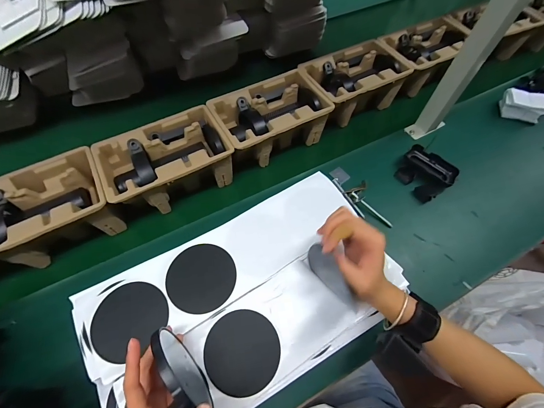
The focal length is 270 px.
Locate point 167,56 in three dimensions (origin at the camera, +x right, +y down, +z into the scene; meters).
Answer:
(-0.274, -0.386, 0.706)

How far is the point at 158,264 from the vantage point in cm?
38.6

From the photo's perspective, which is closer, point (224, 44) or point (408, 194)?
point (408, 194)

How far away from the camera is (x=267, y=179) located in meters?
0.64

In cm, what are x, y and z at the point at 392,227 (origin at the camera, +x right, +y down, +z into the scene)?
(23.2, 4.6, 51.8)

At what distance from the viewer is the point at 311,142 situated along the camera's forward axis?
621 mm

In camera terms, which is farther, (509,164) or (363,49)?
(363,49)

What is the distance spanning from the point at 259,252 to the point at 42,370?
396mm

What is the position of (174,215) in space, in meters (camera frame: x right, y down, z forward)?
(-0.199, 0.024, 0.550)

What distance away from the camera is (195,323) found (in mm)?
349

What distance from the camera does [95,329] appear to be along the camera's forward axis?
13.46 inches

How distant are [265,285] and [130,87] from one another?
61.3 centimetres

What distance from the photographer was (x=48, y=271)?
48.9cm

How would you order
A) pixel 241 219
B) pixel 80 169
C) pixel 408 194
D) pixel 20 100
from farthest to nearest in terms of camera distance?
pixel 20 100, pixel 408 194, pixel 80 169, pixel 241 219

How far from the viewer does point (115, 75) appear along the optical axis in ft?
2.10

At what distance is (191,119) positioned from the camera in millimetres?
541

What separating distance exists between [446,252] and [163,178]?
52.4cm

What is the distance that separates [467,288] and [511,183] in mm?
254

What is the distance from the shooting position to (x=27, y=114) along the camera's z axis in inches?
24.93

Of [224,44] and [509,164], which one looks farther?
[224,44]

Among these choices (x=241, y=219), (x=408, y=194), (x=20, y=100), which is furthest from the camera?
(x=20, y=100)

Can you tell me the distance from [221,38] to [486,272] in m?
0.77

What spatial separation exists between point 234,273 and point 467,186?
1.611 feet
